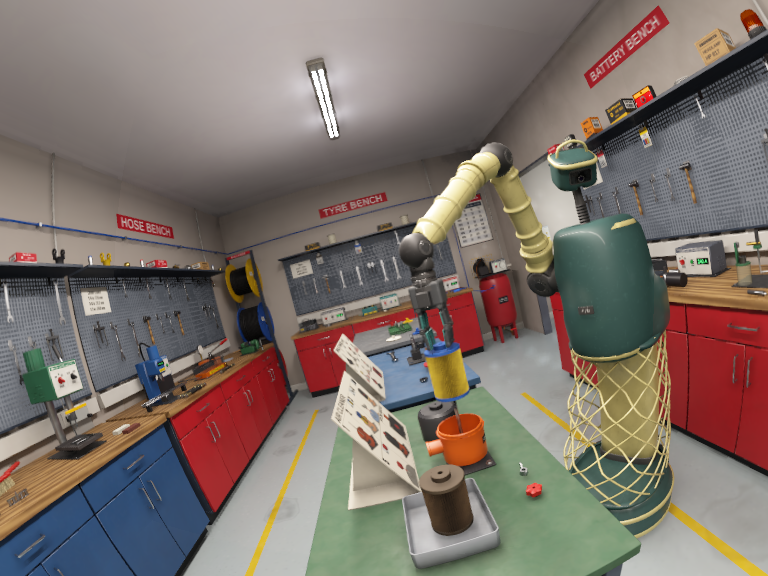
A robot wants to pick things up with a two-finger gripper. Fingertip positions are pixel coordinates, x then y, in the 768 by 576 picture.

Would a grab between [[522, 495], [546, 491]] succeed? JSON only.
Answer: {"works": true}

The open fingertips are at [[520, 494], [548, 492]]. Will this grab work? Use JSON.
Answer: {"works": true}

